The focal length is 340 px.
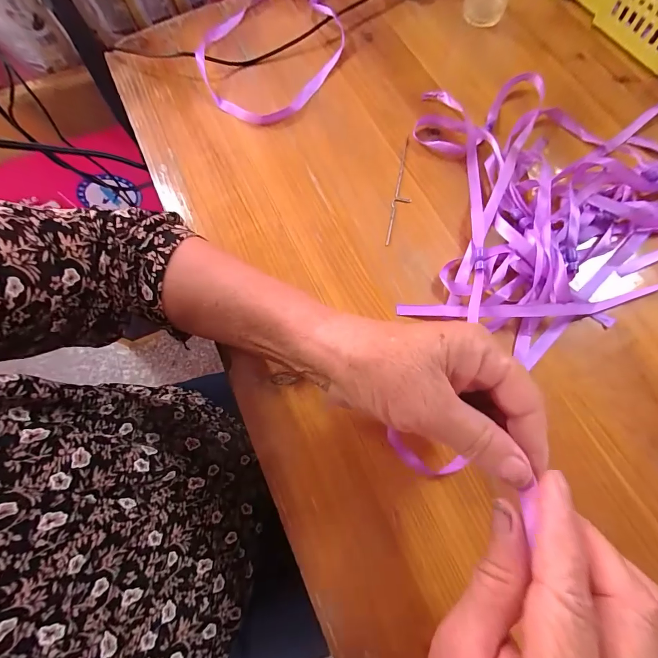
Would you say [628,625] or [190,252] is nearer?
[628,625]

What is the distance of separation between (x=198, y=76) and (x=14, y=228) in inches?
10.96

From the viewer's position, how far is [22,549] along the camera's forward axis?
0.20 meters

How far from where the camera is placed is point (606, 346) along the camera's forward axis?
24.9 cm

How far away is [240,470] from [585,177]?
43.7 centimetres

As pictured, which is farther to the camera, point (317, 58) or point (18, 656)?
point (317, 58)

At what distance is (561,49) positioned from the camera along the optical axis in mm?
358

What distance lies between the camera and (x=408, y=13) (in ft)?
1.32

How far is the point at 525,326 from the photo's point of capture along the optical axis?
0.834 ft

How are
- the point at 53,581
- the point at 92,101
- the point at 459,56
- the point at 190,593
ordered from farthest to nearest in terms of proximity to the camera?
the point at 92,101, the point at 459,56, the point at 190,593, the point at 53,581

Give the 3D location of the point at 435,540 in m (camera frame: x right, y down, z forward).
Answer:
(0.073, 0.141, 0.219)

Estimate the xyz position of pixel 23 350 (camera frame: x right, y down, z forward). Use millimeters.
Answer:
(-219, 16, 266)

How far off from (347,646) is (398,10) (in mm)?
613

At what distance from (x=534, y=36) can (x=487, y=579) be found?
520 millimetres

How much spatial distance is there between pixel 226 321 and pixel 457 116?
0.29 meters

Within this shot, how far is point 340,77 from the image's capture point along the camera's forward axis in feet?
1.19

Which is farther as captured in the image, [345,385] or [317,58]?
[317,58]

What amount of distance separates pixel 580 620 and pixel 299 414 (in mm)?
194

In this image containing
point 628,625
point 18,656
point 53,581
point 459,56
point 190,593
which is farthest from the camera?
point 459,56

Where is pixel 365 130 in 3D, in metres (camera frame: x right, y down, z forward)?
(0.040, -0.199, 0.340)

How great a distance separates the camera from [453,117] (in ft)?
1.05

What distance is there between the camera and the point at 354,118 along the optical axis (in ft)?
1.14

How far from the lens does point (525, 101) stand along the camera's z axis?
0.34 meters
